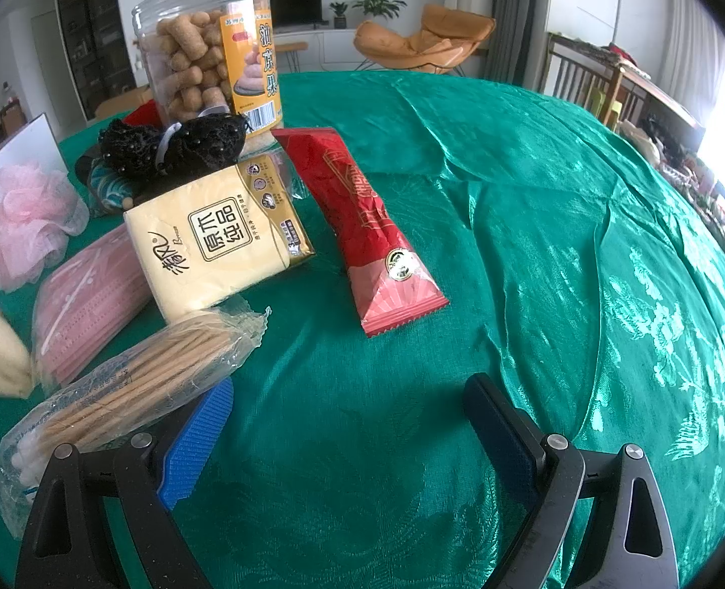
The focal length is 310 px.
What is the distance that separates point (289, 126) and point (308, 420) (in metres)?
0.239

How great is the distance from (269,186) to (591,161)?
33.2 cm

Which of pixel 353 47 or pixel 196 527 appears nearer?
pixel 196 527

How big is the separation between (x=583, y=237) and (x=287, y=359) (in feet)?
0.637

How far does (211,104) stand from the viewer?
0.161m

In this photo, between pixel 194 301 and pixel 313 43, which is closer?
pixel 194 301

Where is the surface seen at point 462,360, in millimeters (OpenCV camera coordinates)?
(39, 26, 116)

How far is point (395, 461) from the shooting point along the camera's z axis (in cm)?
9.3

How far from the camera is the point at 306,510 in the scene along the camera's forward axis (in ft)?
0.268

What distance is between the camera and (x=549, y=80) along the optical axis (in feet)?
4.742

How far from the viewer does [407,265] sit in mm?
120

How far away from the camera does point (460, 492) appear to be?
3.38 inches

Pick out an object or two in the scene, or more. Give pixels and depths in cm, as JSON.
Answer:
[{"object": "tissue pack", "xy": [218, 240], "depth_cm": 11.0}, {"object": "red snack packet", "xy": [374, 230], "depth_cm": 12.3}, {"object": "jar", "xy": [203, 59], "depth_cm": 13.7}]

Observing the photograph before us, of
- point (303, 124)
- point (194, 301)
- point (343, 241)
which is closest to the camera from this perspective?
point (194, 301)

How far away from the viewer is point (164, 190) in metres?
0.161

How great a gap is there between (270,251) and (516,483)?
11.7 cm

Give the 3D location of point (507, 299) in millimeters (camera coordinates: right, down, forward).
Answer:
(68, 2, 134)

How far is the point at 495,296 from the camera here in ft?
0.443
